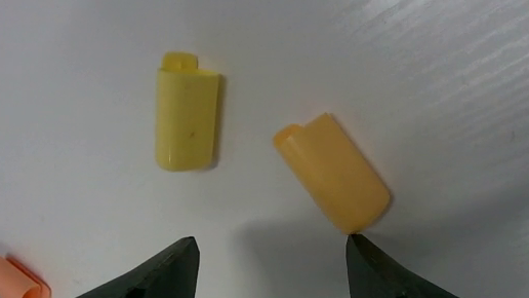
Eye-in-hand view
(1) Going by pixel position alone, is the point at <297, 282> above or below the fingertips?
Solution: below
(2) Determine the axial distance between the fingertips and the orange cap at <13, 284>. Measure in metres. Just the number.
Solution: 0.037
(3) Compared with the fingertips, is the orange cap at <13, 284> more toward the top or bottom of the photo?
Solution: bottom
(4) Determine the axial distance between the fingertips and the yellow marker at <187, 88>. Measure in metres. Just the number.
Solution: 0.046
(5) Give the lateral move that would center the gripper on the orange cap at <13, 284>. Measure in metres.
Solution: 0.166 left
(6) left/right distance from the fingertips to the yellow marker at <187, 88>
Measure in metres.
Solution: 0.032 left
